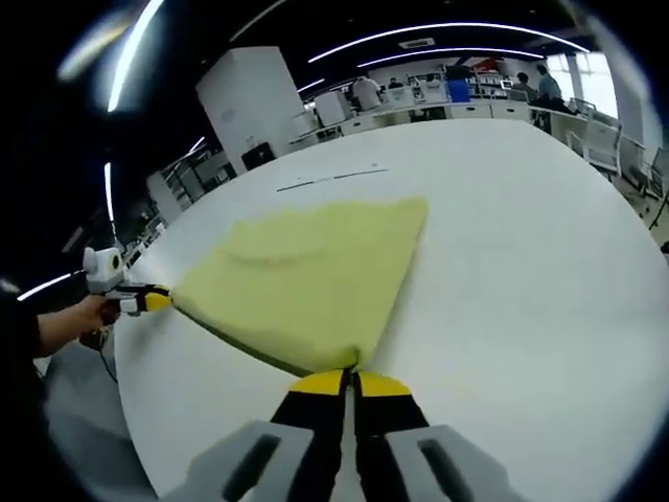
Judge whether the spot at pixel 359,311 lies more than 0.09m away from the camera. Yes
Estimate the camera's range to the spot at pixel 229,118. Answer in meters. 2.21m
Of the spot at pixel 263,415 and the spot at pixel 164,195, is the latter farther from the camera? Yes
Order the spot at pixel 213,104 and the spot at pixel 396,103 by distance to the camera: which is closest? The spot at pixel 396,103
Guess how far the spot at pixel 474,433 is from the lens. Answer in meters. 0.07m
